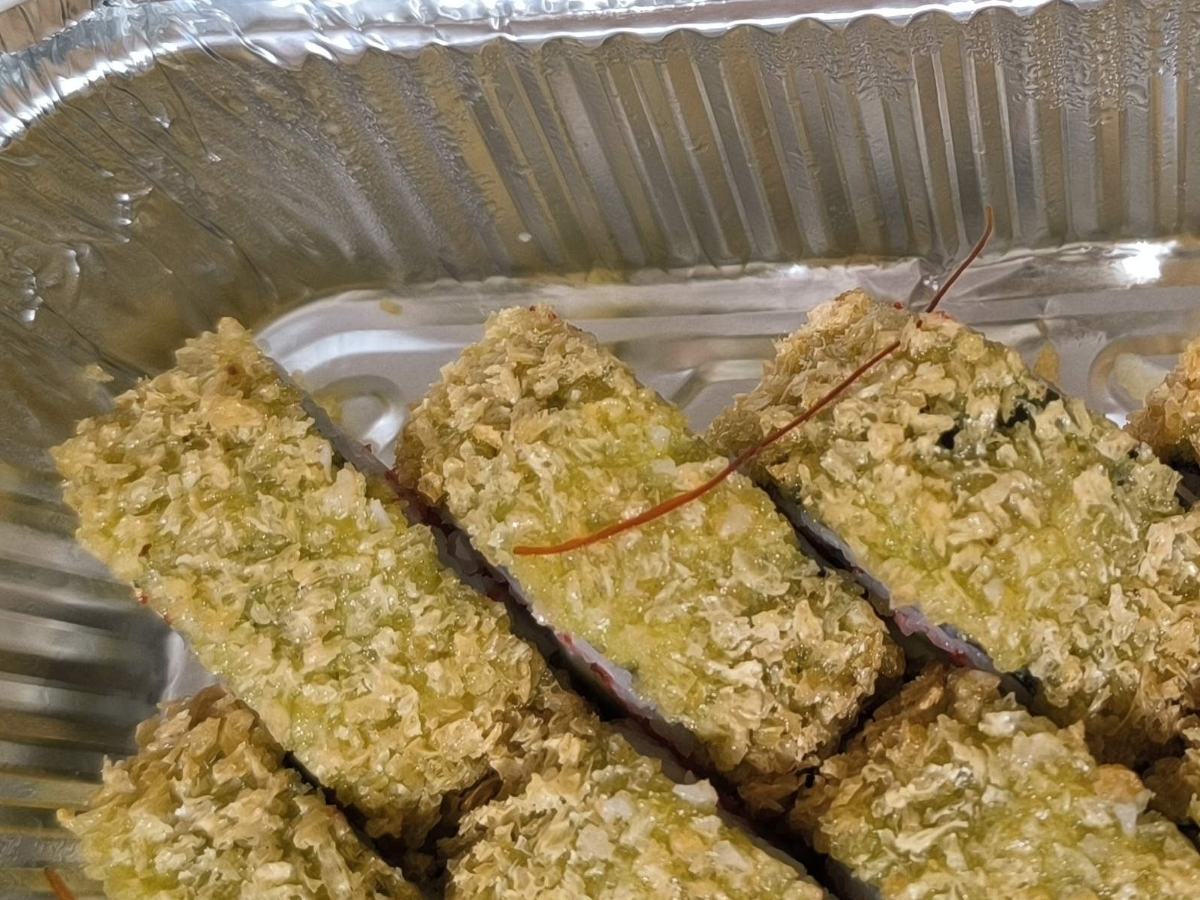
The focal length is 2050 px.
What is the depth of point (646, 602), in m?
0.211
